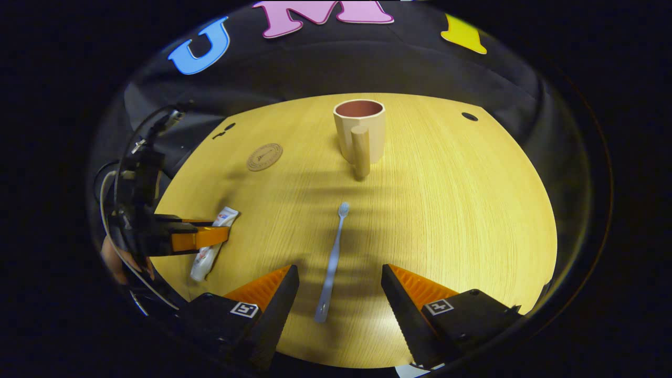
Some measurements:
Q: How far is it from the coaster at x=264, y=157 over to the surface at x=193, y=198? Answer in centimeters. Roughly is fine. Answer in a sentence.
A: The distance separating the coaster at x=264, y=157 and the surface at x=193, y=198 is roughly 25 centimeters.
Q: How far is it from the surface at x=324, y=182 over to the surface at x=339, y=117? Answer in centimeters. Roughly is fine. Answer in a sentence.
A: The distance separating the surface at x=324, y=182 and the surface at x=339, y=117 is roughly 13 centimeters.
Q: How far is it from the cup at x=359, y=131 over to the toothpaste at x=203, y=263? Answer in centimeters. Roughly is fine. Answer in a sentence.
A: The distance separating the cup at x=359, y=131 and the toothpaste at x=203, y=263 is roughly 34 centimeters.
Q: How far is it from the toothbrush at x=332, y=262 over to the surface at x=452, y=159? Answer in centimeters. Roughly is fine. Answer in a sentence.
A: The distance separating the toothbrush at x=332, y=262 and the surface at x=452, y=159 is roughly 30 centimeters.
Q: How far is it from the surface at x=362, y=139 over to the surface at x=211, y=141? Answer in centimeters. Roughly is fine. Answer in a sentence.
A: The distance separating the surface at x=362, y=139 and the surface at x=211, y=141 is roughly 64 centimeters.
